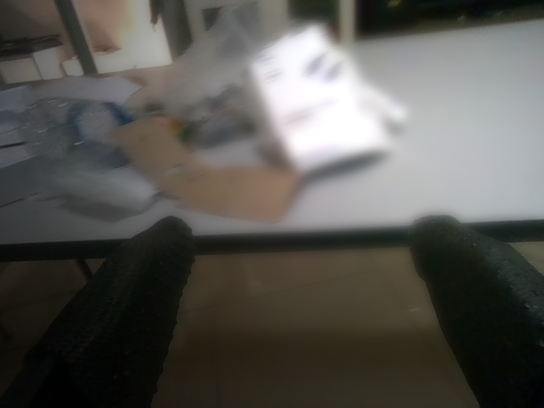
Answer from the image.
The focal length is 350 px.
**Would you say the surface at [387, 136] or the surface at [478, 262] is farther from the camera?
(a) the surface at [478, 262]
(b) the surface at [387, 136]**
b

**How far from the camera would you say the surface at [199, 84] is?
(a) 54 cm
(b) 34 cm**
b

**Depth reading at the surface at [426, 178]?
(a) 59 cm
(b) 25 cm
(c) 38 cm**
b

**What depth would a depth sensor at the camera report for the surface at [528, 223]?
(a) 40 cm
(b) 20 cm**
b

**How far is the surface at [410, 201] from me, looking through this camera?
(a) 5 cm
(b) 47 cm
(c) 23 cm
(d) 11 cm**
c

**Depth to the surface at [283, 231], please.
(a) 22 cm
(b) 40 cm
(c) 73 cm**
a

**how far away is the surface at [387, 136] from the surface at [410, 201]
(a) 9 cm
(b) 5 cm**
a

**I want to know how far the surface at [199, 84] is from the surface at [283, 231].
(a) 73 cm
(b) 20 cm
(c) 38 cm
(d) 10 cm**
b

